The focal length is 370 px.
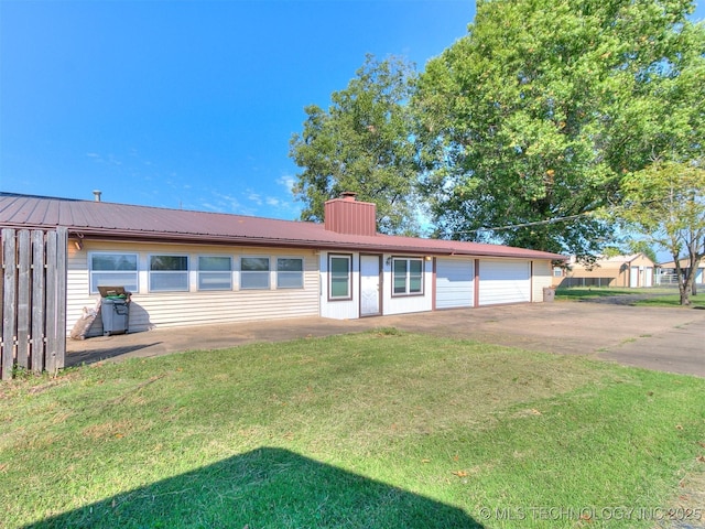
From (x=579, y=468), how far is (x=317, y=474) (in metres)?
1.98

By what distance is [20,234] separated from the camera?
4.88m

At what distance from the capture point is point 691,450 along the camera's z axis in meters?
3.15

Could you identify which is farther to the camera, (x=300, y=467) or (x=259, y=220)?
(x=259, y=220)

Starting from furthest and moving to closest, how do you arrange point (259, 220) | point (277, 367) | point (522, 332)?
point (259, 220)
point (522, 332)
point (277, 367)

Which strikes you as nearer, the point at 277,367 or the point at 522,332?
the point at 277,367

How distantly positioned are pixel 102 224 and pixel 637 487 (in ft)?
33.3

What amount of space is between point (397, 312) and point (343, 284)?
8.58 feet

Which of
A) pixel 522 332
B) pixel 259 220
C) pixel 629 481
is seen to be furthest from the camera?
pixel 259 220

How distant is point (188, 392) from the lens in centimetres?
432

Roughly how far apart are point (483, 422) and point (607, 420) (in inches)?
49.8

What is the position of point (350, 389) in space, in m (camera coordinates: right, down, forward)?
(-0.02, 1.55, 4.54)

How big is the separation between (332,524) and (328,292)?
996cm

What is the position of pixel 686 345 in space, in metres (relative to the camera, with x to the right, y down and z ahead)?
(7.00, 1.70, 7.66)

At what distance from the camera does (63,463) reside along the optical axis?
2760 millimetres

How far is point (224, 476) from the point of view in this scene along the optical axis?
103 inches

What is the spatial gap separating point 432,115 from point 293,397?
24.3 m

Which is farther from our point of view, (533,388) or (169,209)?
(169,209)

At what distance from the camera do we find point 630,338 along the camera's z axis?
836 cm

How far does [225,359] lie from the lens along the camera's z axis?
19.4 ft

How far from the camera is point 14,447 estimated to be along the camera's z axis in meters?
3.01

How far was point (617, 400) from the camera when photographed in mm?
4195

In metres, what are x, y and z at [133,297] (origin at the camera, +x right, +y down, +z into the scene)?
(-5.35, 0.79, 8.95)
